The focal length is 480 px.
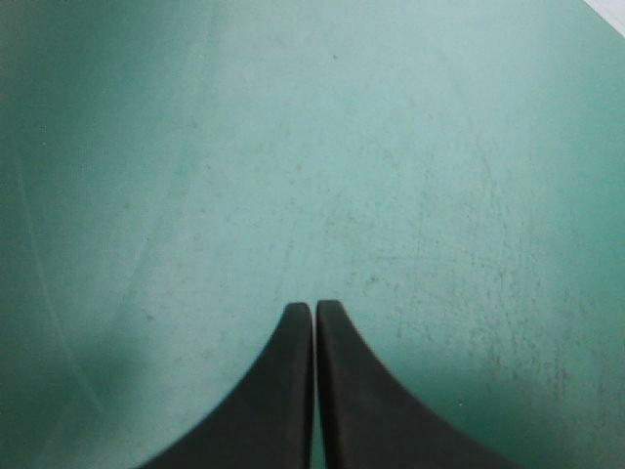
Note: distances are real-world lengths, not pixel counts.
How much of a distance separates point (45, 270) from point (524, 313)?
269mm

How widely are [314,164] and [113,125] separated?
9.8 cm

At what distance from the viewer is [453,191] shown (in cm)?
30.2

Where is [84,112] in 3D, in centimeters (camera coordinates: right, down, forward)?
(-9.2, -4.0, 20.1)

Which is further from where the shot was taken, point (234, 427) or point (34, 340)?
point (34, 340)

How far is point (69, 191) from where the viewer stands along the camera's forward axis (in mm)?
191

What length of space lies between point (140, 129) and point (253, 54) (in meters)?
0.075

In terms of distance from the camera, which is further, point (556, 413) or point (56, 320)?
point (556, 413)

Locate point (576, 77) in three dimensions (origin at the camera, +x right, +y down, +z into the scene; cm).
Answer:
(23.0, -11.4, 41.9)

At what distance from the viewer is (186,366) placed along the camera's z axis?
7.72 inches

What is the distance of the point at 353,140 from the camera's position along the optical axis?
0.269 metres

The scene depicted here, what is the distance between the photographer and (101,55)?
8.27 inches

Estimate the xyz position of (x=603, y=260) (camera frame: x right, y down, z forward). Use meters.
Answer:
(0.221, 0.038, 0.366)

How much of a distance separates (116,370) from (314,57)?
18.6cm

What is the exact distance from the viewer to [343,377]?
82 millimetres

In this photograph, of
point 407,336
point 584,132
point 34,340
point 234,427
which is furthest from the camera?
point 584,132

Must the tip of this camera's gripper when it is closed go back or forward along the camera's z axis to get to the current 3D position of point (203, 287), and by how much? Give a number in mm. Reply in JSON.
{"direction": "forward", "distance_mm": 87}

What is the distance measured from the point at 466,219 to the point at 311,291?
0.124 meters

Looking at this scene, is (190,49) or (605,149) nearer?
(190,49)

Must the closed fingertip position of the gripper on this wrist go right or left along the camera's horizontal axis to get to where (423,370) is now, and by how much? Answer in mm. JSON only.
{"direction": "right", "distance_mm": 58}

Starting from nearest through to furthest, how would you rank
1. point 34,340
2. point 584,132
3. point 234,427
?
point 234,427
point 34,340
point 584,132

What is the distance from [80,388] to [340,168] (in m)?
0.156

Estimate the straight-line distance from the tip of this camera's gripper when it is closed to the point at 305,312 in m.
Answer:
0.014

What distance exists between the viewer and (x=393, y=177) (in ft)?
0.910

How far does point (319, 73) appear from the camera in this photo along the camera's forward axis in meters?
0.269

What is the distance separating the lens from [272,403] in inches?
2.95

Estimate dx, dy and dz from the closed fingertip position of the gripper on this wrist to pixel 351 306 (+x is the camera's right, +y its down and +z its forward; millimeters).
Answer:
(19, 16, 121)
